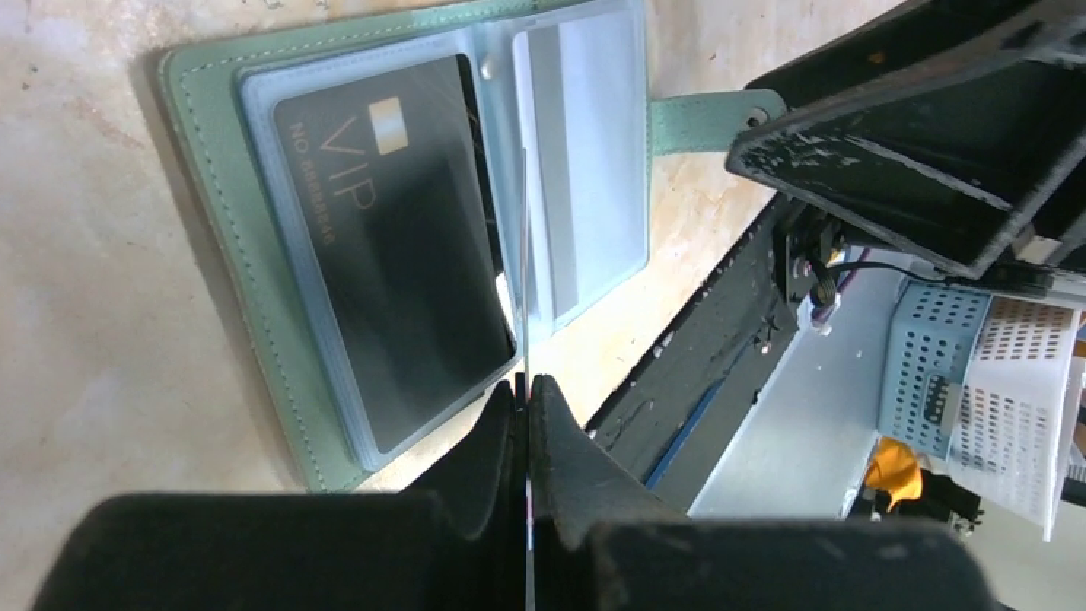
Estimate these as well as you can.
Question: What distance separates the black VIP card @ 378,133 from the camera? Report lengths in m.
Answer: roughly 0.135 metres

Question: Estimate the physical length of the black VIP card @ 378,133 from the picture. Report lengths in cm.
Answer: roughly 8.4 centimetres

